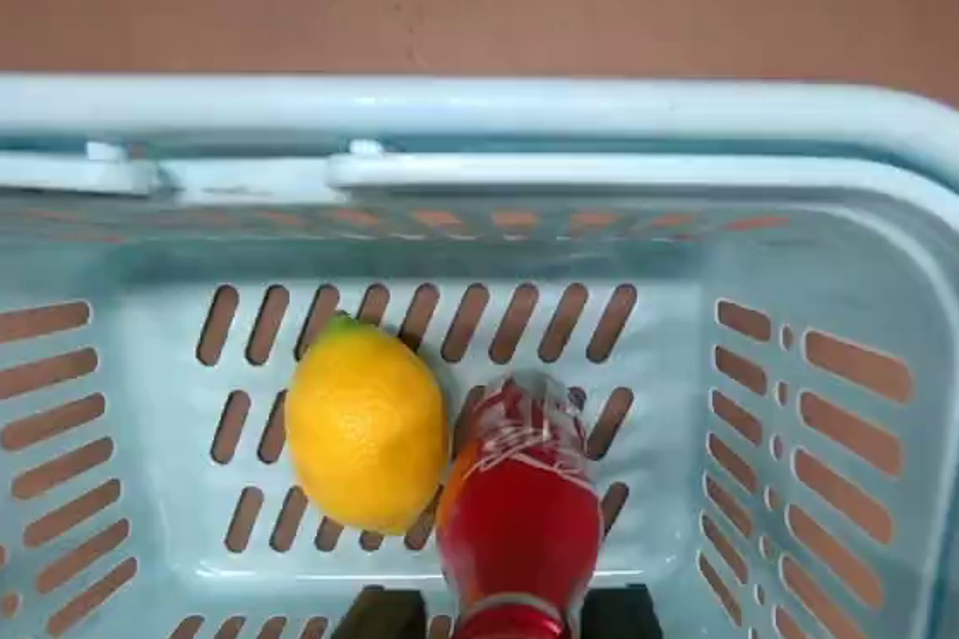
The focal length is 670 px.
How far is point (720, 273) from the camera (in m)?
0.27
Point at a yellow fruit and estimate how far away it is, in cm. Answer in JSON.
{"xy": [365, 424], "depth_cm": 24.8}
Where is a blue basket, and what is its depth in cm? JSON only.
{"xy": [954, 329], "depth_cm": 13.7}
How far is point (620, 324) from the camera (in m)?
0.30
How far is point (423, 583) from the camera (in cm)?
32.5
